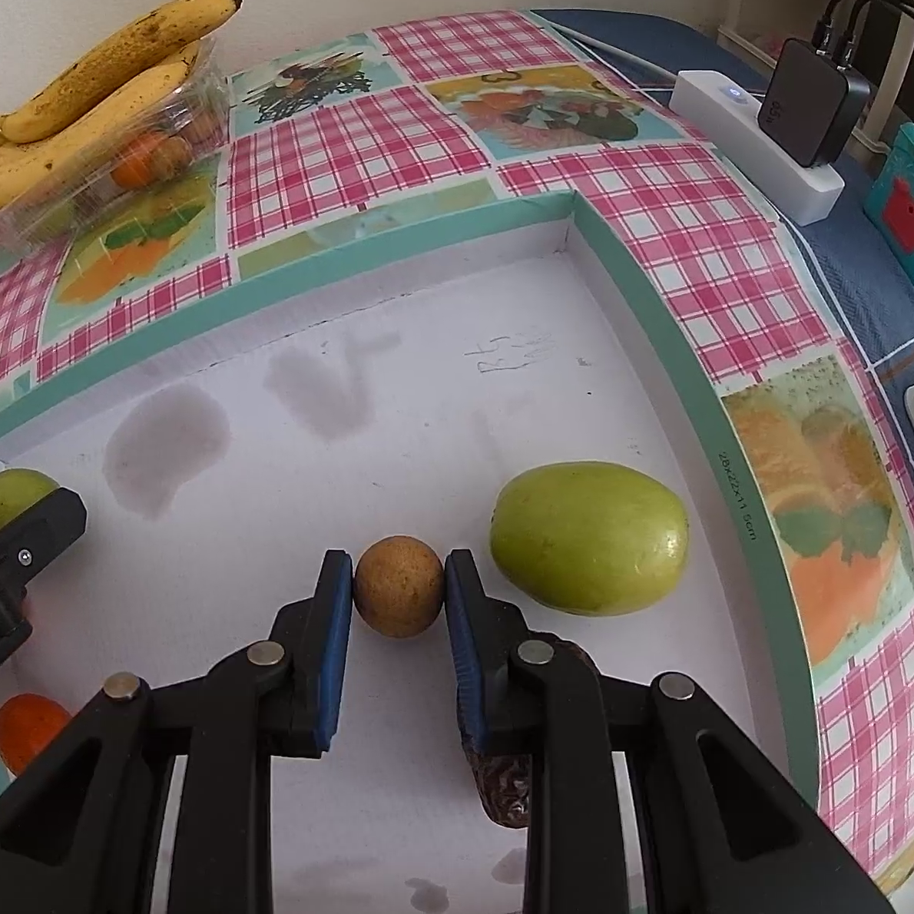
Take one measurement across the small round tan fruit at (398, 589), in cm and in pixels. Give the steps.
True span ≈ 2.6 cm
Opposite edges: (392, 637), (406, 536)
Span in pixels = √((406 − 392)² + (637 − 536)²) = 102 px
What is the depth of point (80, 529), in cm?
13.9
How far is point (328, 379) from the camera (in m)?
0.16
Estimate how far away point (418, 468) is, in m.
0.14
